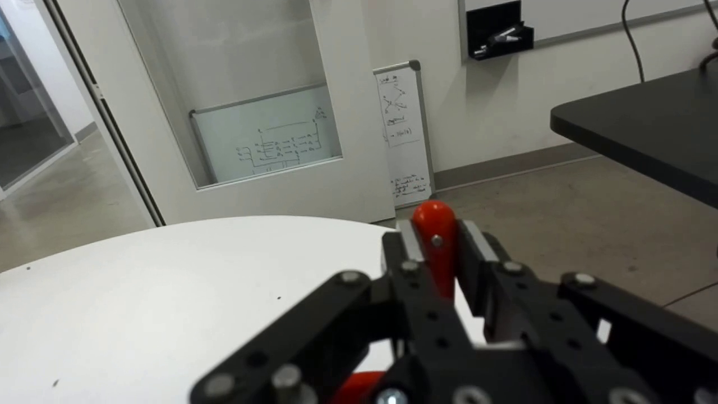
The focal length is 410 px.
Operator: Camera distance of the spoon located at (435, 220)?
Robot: roughly 0.157 m
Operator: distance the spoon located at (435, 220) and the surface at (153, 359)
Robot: roughly 0.283 m
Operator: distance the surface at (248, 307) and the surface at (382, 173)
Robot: roughly 1.369 m
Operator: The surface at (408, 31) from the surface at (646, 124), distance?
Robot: roughly 1.425 m
